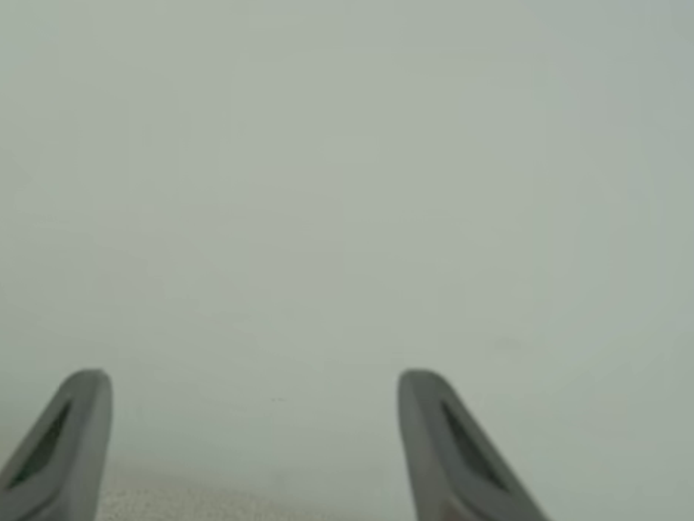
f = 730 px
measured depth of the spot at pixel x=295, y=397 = 571 millimeters
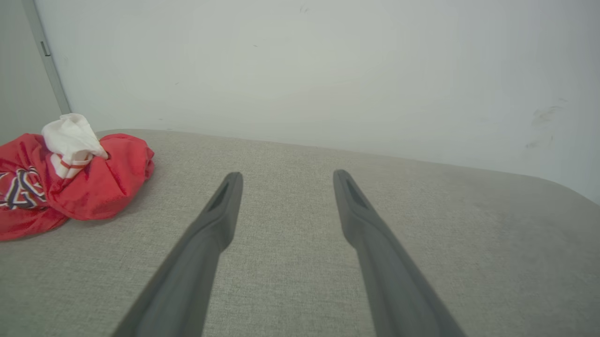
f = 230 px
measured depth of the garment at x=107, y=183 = 235 millimeters
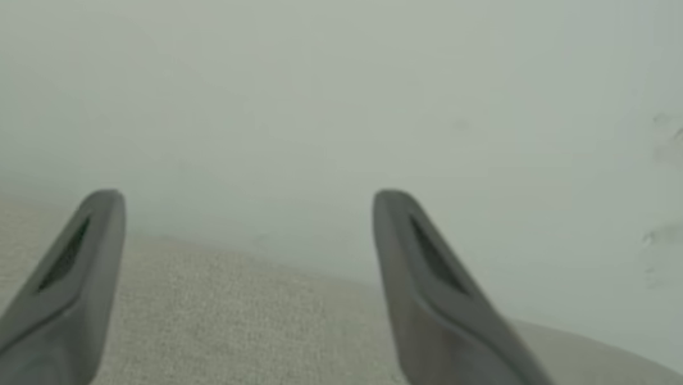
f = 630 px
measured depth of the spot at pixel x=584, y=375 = 409 millimeters
